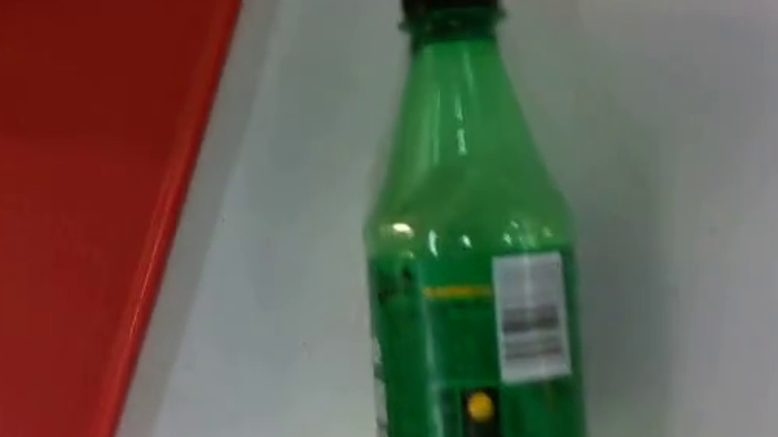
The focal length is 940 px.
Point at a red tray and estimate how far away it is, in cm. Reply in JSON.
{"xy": [20, 110], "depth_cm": 31.9}
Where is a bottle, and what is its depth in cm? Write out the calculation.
Position in the image: (470, 241)
Edge pixels: (371, 291), (575, 278)
Size in the image = sqrt((575 - 371)^2 + (291 - 278)^2) = 204 px
True size: about 5.6 cm
Distance from the camera = focal length * true size / size in the image = 940 * 5.6 / 204 = 25.8 cm
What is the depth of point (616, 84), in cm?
30.4
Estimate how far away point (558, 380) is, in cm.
25.4
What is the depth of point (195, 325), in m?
0.317
